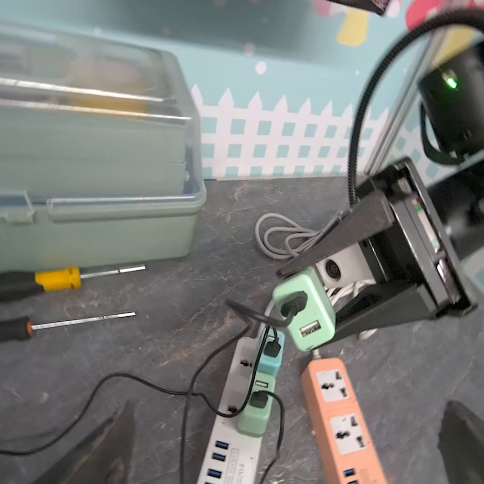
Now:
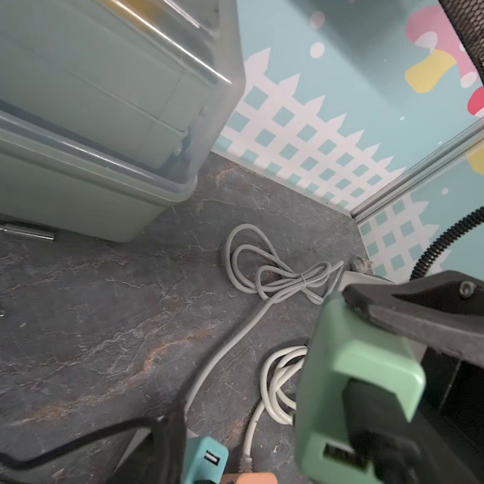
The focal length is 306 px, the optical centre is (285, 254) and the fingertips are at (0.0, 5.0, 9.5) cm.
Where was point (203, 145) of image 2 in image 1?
[197, 164]
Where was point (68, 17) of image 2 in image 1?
[104, 133]
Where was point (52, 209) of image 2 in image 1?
[138, 248]
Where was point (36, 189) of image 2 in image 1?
[125, 236]
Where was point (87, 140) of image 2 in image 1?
[138, 194]
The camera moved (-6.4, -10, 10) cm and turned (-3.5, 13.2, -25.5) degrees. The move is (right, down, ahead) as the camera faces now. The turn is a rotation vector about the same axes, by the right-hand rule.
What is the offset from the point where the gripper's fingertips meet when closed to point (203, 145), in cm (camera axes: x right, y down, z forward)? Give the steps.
Match in image 1: (197, 164)
Lens distortion: small
With the camera's turn undone = (197, 164) rotated by (3.5, -13.2, 25.5) degrees = (172, 86)
Parallax in y = 86 - 145 = -59 px
Pixels from centre = 86 - 254 = -168 px
Depth = (focal length * move down - pixels from centre * move ahead) / parallax = (306 * (-10) - (-168) * 10) / (-59) = (-3060 - (-1680)) / (-59) = -1380 / (-59) = 23.4 cm
Right of the camera: about -6.3 cm
Down from the camera: about -7.8 cm
Offset = (right, down, depth) - fingertips = (-6.3, -7.8, 23.4) - (0.0, 5.0, 9.5) = (-6.3, -12.8, 13.9) cm
Between the fingers? no
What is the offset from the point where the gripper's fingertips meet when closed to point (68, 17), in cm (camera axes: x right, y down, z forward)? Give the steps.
Match in image 1: (104, 133)
Lens distortion: small, but non-square pixels can throw off triangulation
Depth: about 16.1 cm
Right of the camera: about -11.5 cm
Down from the camera: about -11.7 cm
Offset = (right, down, depth) - fingertips = (-11.5, -11.7, 16.1) - (0.0, 5.0, 9.5) = (-11.5, -16.7, 6.6) cm
Between the fingers? no
